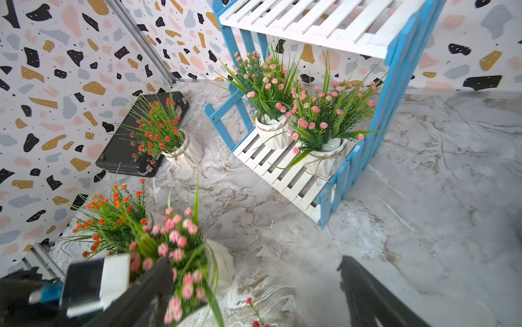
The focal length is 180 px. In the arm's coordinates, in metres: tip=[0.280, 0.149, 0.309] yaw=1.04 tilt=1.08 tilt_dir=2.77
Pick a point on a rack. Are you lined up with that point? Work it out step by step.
Rack: at (392, 39)
Where the gripper would land if it went straight down: (305, 287)
Error right in the picture ≈ 0.127 m
Error up in the picture ≈ 0.173 m
Picture right, in the arm's axes = (cos(yaw), sin(yaw)) = (cos(1.04), sin(1.04)) = (0.506, 0.862)
Picture up, in the arm's axes = (-sin(yaw), cos(yaw)) = (-0.862, 0.506)
Move = error right × picture right + error up × picture up = 0.127 × (0.506, 0.862) + 0.173 × (-0.862, 0.506) = (-0.085, 0.197) m
New position = tip + move = (0.280, 0.149) + (-0.085, 0.197) = (0.195, 0.346) m
Length of the move = √((-0.085)² + 0.197²) = 0.215 m
Lined up (within 0.02 m)? 0.215 ≥ 0.02, so no
